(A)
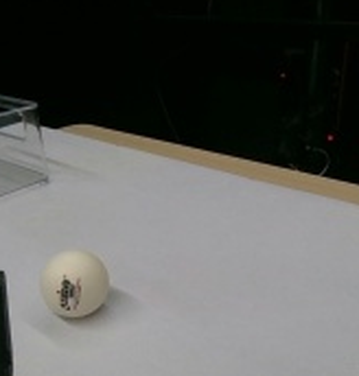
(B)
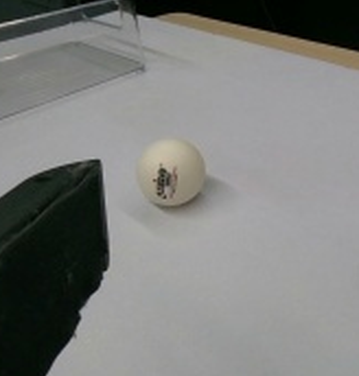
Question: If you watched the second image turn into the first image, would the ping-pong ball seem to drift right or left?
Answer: left

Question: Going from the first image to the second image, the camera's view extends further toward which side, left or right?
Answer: left

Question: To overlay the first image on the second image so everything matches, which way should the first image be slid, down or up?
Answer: up

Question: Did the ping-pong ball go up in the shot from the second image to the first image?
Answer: no

